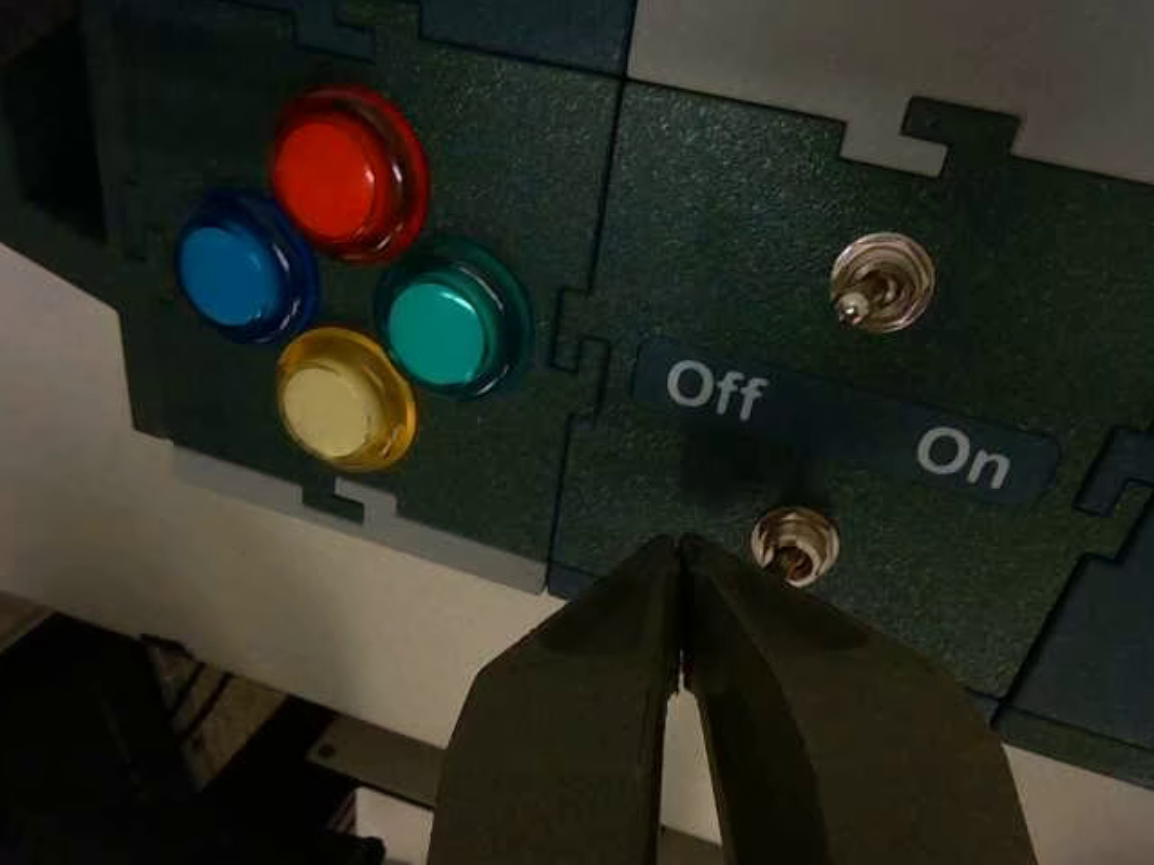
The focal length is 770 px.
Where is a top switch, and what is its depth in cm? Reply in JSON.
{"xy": [876, 288], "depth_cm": 12.7}
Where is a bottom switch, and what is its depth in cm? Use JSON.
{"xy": [793, 545], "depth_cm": 14.9}
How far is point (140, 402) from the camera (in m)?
0.19
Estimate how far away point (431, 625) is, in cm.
30.5
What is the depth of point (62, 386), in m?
0.31
